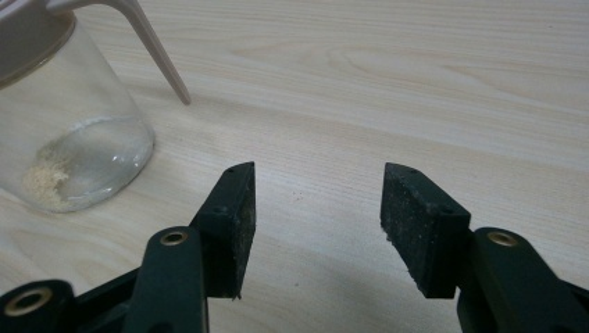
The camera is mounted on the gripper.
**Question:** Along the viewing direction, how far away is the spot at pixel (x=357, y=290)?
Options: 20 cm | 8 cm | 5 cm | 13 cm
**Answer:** 13 cm

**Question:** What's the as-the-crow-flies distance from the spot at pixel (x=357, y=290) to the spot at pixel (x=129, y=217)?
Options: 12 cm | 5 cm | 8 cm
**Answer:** 12 cm

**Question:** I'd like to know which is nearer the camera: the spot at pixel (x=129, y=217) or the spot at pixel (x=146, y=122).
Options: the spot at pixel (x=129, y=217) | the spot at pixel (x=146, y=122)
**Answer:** the spot at pixel (x=129, y=217)

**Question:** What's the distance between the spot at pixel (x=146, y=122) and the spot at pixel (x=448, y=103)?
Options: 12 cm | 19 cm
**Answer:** 19 cm

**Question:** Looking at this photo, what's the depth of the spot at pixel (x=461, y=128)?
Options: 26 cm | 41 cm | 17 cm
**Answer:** 17 cm

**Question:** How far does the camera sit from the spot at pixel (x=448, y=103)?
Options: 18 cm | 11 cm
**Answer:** 18 cm

